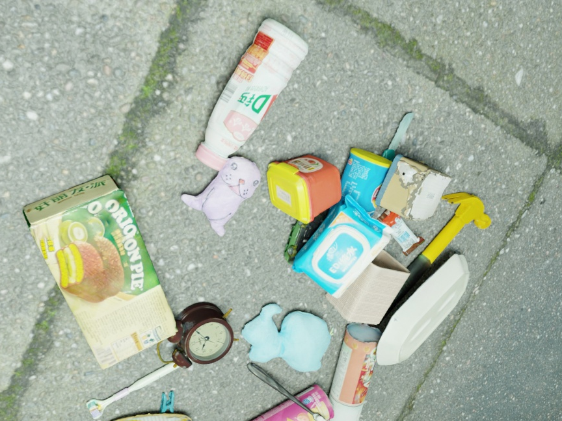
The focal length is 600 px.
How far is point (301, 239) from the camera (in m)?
0.906
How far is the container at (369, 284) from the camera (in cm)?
100.6
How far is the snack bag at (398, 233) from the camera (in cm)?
103.4
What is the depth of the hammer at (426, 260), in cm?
109.8
